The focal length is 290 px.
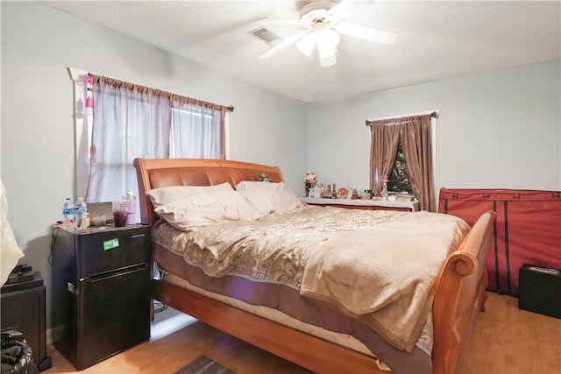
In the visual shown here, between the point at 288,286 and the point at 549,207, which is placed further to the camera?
the point at 549,207

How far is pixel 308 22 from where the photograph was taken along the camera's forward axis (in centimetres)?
206

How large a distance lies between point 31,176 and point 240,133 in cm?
218

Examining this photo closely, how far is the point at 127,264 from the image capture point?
1.98 meters

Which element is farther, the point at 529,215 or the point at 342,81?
the point at 342,81

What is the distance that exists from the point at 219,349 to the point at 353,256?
1304 millimetres

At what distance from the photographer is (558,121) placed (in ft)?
10.2

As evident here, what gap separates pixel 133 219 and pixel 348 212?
1.96m

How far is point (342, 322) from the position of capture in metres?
1.29

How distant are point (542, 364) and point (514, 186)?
2186 millimetres

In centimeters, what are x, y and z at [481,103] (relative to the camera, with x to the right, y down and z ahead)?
(245, -101, 352)

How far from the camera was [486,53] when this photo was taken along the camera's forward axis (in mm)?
2969

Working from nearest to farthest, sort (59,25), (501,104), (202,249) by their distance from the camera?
(202,249), (59,25), (501,104)

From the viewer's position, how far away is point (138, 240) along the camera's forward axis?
205 cm

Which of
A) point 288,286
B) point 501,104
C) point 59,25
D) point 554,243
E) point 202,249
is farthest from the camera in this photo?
point 501,104

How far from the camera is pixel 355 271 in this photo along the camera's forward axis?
123 centimetres

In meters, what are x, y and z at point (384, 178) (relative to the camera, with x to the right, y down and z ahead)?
(1.48, -0.12, 4.12)

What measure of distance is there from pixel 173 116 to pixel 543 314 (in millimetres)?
3804

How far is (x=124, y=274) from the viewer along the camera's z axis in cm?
196

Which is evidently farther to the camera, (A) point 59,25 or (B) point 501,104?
(B) point 501,104

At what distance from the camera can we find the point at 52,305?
2090mm

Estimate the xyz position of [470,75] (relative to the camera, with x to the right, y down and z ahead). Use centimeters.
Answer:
(234, -138, 358)

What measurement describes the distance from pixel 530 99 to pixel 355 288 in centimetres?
352
